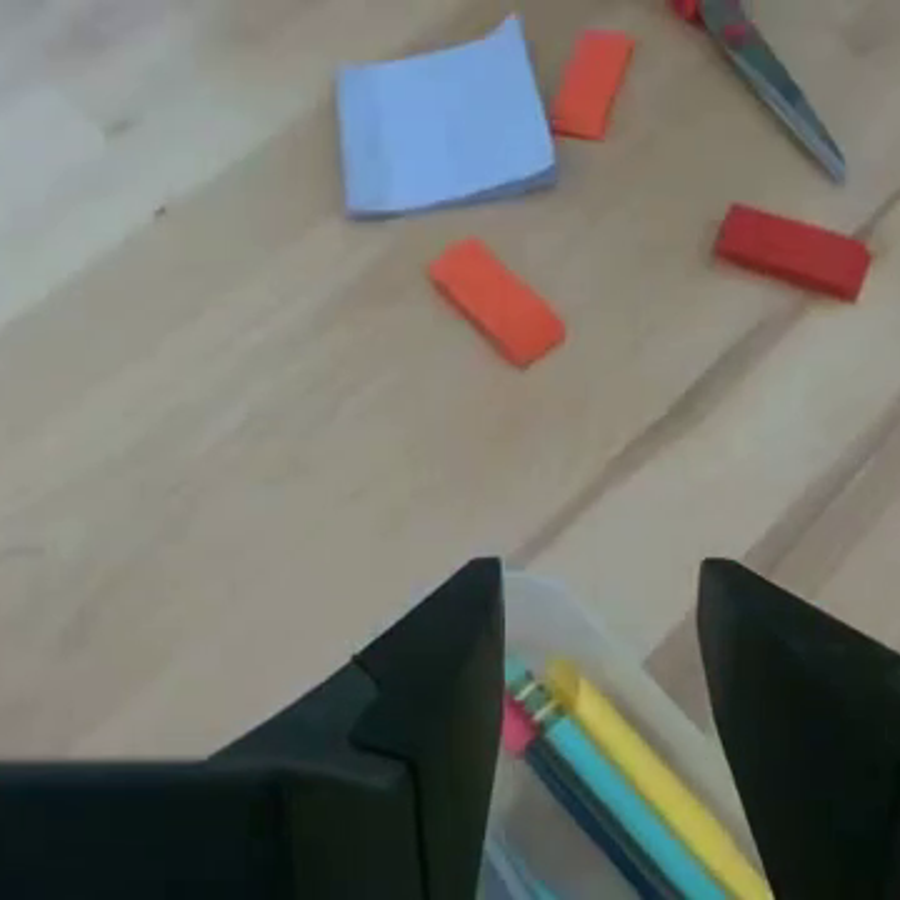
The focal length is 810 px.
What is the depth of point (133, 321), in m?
0.28
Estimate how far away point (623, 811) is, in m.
0.19
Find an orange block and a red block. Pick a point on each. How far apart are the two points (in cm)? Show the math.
Orange block: at (493, 298), depth ≈ 26.4 cm
Red block: at (771, 246), depth ≈ 26.6 cm
Offset in the image plane ≈ 9.3 cm
Depth offset = 26.6 − 26.4 = 0.2 cm
Straight-line distance = √(offset in the image plane² + depth offset²) = √(9.3² + 0.2²) = 9.3 cm
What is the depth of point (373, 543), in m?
0.24
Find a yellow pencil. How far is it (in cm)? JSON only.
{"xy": [578, 696], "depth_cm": 20.5}
